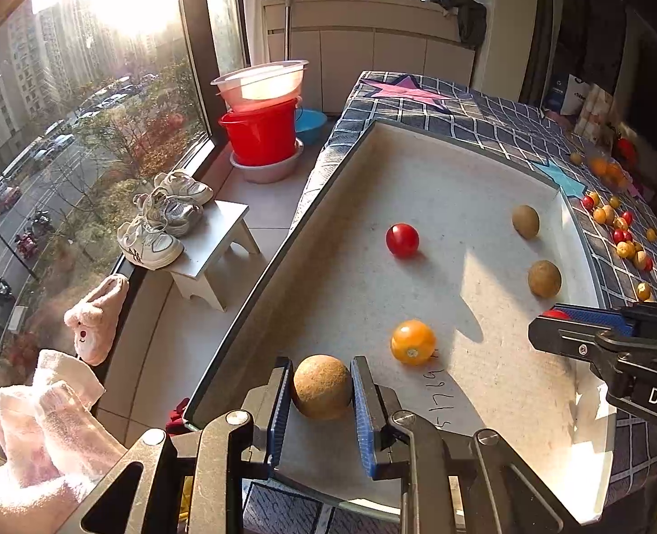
How distant is the spot at column 553, row 377 from the spot at column 178, row 340?
A. 209 millimeters
B. 1710 millimeters
C. 421 millimeters
D. 849 millimeters

D. 849 millimeters

When you look at this picture and think about how far things are from the camera, which would you say is nearer, the spot at column 543, row 263 or the spot at column 178, row 340?
A. the spot at column 543, row 263
B. the spot at column 178, row 340

A. the spot at column 543, row 263

Tell me how far into the scene the spot at column 553, row 377 sits, measured from the camera.
A. 56 millimeters
B. 267 millimeters
C. 25 millimeters
D. 122 millimeters

D. 122 millimeters

Tell me the distance between the camera and the spot at column 314, row 306.
A. 39 millimeters
B. 154 millimeters
C. 19 millimeters
D. 77 millimeters

B. 154 millimeters

For this image, determine the depth of the spot at column 346, row 509.
A. 67 millimeters
B. 36 millimeters

A. 67 millimeters

what's the real distance the spot at column 346, row 509 to the spot at column 314, row 306
A. 106 millimeters
B. 51 millimeters
C. 219 millimeters

A. 106 millimeters

Is the distance from the camera to the spot at column 458, row 444 smaller than the distance from the camera to the spot at column 452, row 369?
A. Yes
B. No

A. Yes

